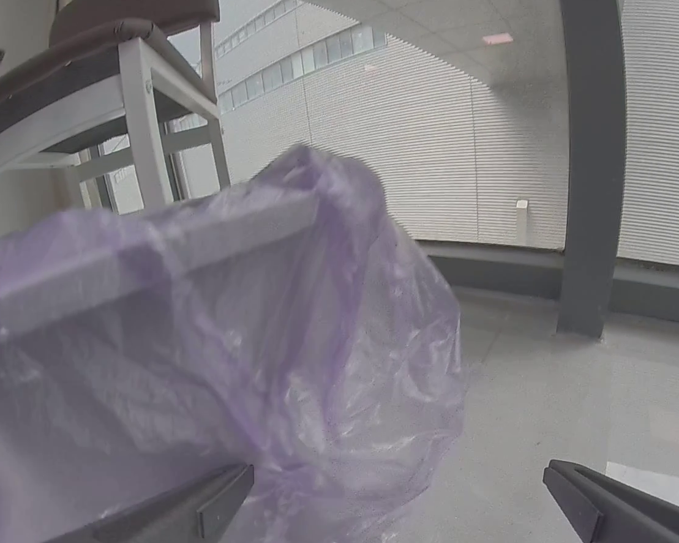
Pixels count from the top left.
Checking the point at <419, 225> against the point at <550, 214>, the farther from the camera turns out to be the point at <419, 225>.
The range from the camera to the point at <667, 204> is 315 millimetres.
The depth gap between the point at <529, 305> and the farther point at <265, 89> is 368 millimetres.
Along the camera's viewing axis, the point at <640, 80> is 294 millimetres out.
